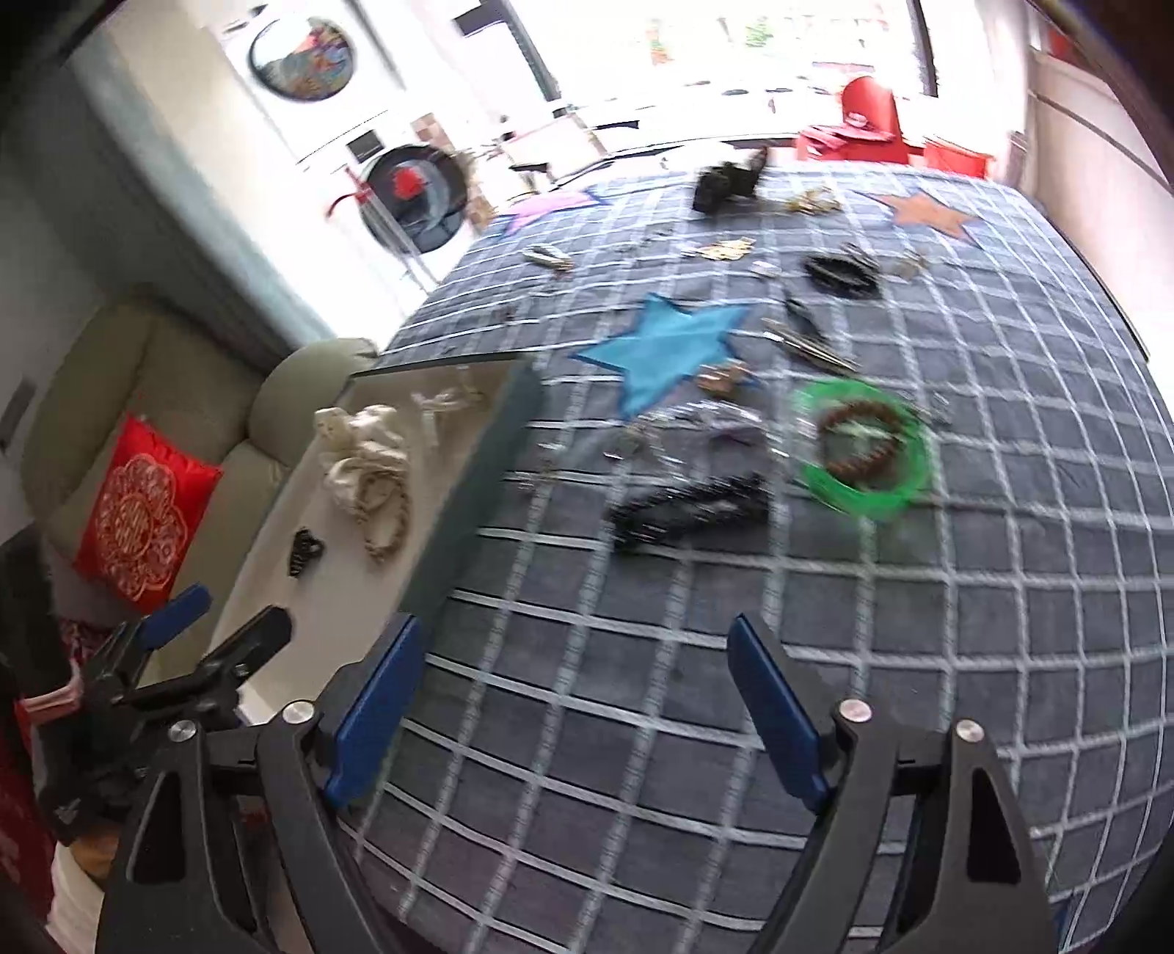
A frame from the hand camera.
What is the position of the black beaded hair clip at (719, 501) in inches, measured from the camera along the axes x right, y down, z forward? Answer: (2.7, 0.0, 8.2)
